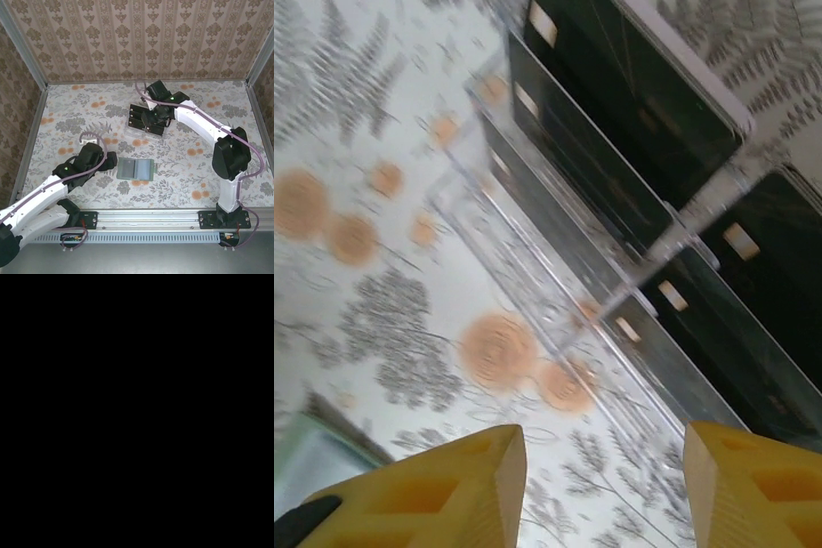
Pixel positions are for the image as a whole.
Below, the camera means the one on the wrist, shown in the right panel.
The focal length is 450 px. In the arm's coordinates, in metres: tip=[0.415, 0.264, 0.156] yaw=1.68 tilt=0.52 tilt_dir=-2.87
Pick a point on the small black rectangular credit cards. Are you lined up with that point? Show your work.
Small black rectangular credit cards: pixel (630, 109)
Going straight down, the gripper lands at: (626, 363)
Error right in the picture ≈ 0.006 m
Error up in the picture ≈ 0.092 m
Picture right, in the arm's axes = (cos(yaw), sin(yaw)) = (cos(1.68), sin(1.68)) = (-0.109, 0.994)
Picture up, in the arm's axes = (-sin(yaw), cos(yaw)) = (-0.994, -0.109)
Move = error right × picture right + error up × picture up = 0.006 × (-0.109, 0.994) + 0.092 × (-0.994, -0.109) = (-0.092, -0.004) m
New position = tip + move = (0.415, 0.264) + (-0.092, -0.004) = (0.323, 0.260) m
Distance to move = √((-0.092)² + (-0.004)²) = 0.092 m
Lined up (within 0.02 m)? 0.092 ≥ 0.02, so no
